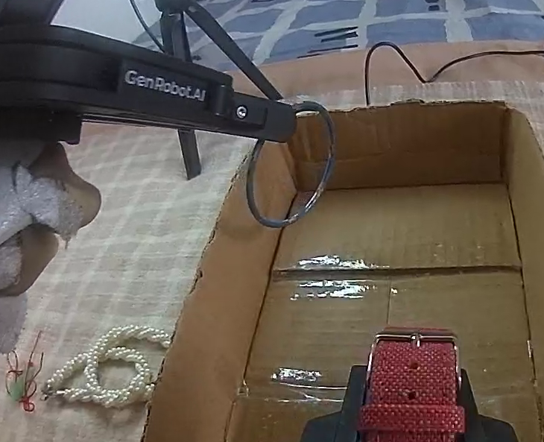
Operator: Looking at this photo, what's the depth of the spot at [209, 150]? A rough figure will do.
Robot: About 45cm.
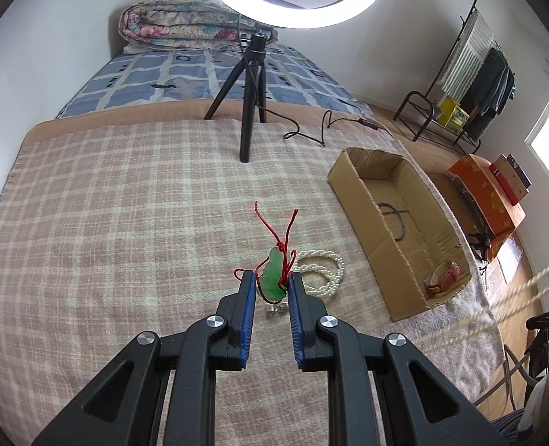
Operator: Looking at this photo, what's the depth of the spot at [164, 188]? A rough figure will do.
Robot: About 27cm.
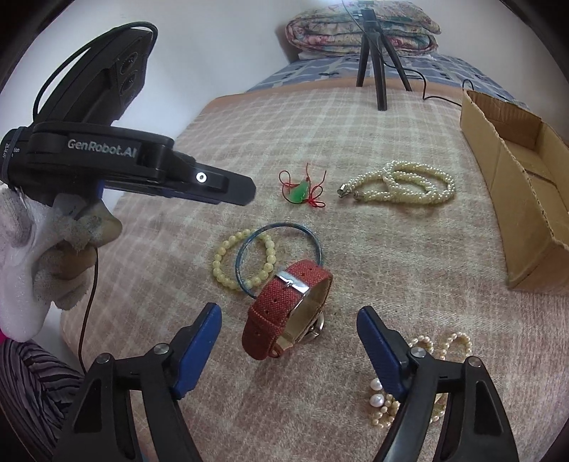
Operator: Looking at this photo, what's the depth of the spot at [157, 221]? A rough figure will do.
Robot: About 27cm.
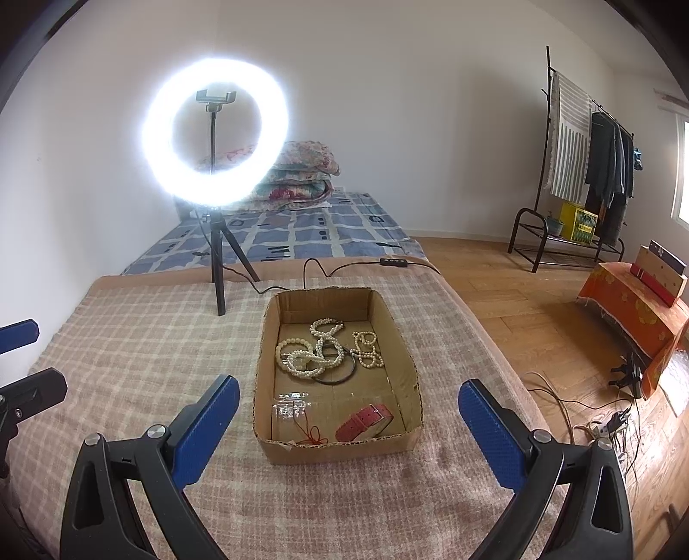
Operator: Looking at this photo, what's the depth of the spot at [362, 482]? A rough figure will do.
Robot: About 23cm.
